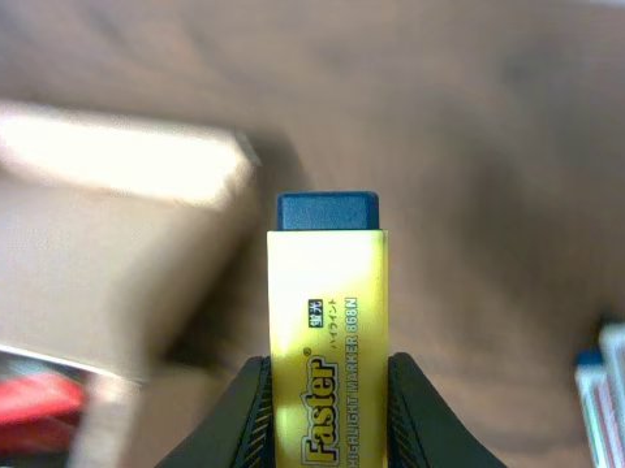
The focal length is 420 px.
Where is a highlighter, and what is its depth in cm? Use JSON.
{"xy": [327, 241], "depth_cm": 8.1}
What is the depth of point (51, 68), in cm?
35.2
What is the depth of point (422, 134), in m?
0.30
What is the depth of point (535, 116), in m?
0.30
